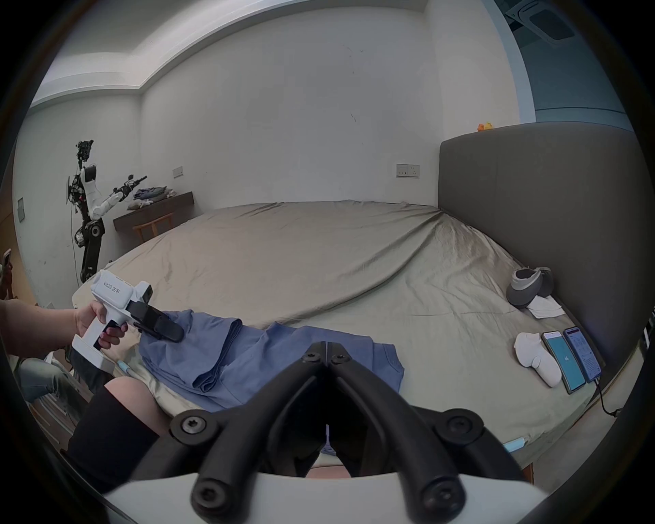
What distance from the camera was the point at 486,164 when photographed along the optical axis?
0.585 meters

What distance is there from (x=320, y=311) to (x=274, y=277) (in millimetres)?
188

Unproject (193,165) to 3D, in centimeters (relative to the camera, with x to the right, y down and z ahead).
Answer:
(-131.0, -94.7, 144.4)

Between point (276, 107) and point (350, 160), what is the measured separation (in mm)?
736

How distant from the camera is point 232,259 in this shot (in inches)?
24.25

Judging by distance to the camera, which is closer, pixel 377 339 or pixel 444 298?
pixel 377 339

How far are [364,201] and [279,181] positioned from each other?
692mm

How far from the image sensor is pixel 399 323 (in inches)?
12.95

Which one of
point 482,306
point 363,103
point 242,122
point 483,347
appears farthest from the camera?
point 242,122

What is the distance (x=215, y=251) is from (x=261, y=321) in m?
0.484

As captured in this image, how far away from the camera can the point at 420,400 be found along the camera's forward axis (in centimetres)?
19.7

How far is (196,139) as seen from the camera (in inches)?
51.77

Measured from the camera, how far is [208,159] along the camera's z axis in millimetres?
1405

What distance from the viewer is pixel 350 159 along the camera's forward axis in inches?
50.56

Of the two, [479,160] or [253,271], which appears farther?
[479,160]

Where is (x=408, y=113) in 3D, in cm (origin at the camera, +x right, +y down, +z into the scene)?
(58.4, -106.8, 104.2)

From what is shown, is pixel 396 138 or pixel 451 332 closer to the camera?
pixel 451 332

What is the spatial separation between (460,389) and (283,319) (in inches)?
12.90

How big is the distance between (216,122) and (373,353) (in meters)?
1.983

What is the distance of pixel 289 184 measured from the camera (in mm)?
1440

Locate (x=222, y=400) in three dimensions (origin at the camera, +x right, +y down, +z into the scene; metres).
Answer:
(-0.144, 0.188, 0.195)

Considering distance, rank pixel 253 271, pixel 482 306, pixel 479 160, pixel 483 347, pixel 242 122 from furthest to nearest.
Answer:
1. pixel 242 122
2. pixel 479 160
3. pixel 253 271
4. pixel 482 306
5. pixel 483 347

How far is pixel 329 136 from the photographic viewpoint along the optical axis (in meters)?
1.224
